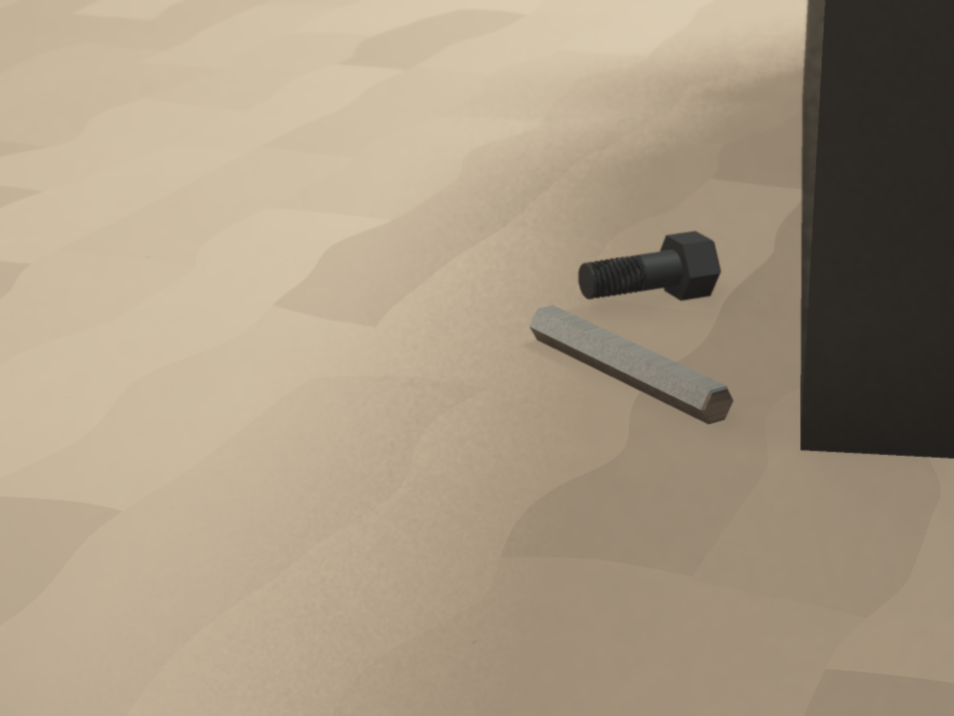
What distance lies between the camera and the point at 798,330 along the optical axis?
1.370ft

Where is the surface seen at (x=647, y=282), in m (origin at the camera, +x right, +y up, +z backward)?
(0.035, 0.016, -0.429)

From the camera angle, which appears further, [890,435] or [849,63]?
[890,435]

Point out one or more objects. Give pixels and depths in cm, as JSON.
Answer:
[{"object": "bolt", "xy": [665, 269], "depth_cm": 43.0}]

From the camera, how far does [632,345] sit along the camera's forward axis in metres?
0.39

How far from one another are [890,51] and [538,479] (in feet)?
0.30

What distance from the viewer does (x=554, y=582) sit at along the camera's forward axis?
0.32 metres

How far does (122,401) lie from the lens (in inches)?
15.11

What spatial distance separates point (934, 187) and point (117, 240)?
0.21 meters

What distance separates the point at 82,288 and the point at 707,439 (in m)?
0.15

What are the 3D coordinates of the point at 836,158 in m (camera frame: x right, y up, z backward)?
(0.059, 0.033, -0.341)

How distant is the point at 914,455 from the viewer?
358 mm

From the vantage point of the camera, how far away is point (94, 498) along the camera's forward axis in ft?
1.13

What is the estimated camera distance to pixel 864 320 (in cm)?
35.0

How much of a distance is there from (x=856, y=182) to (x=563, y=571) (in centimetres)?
8.3

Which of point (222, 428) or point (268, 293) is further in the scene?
point (268, 293)

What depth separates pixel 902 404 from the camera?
35.5cm
